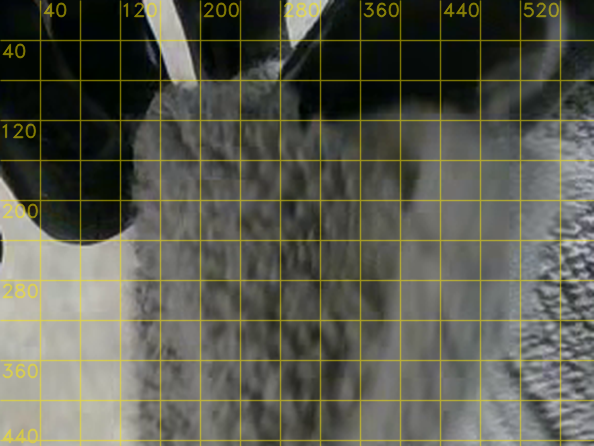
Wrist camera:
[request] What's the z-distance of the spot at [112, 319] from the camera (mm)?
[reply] 629 millimetres
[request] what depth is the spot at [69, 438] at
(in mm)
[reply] 599 millimetres
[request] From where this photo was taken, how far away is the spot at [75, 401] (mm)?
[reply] 606 millimetres
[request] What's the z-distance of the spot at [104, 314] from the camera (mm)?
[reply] 626 millimetres
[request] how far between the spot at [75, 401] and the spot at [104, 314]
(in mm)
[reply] 72 millimetres
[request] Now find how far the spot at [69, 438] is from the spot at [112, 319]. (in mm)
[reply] 99 millimetres
